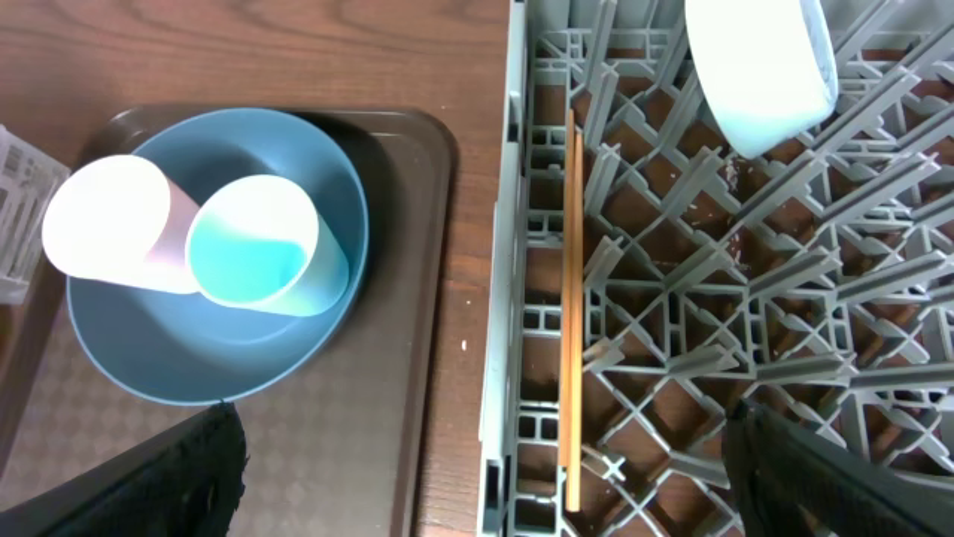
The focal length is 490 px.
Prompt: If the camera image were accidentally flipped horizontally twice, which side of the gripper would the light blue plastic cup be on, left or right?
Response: Left.

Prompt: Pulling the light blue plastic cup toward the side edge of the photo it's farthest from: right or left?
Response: Right.

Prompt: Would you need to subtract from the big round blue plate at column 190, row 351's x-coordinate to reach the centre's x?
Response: No.

